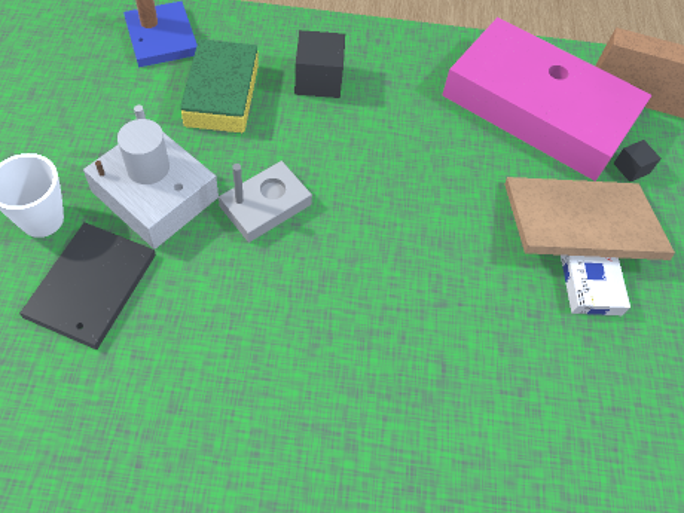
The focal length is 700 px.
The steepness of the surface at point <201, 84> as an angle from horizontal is 0 deg.
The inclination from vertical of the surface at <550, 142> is 0 deg.
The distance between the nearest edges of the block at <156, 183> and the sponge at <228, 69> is 0.03 m.
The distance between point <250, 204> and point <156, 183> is 0.09 m.
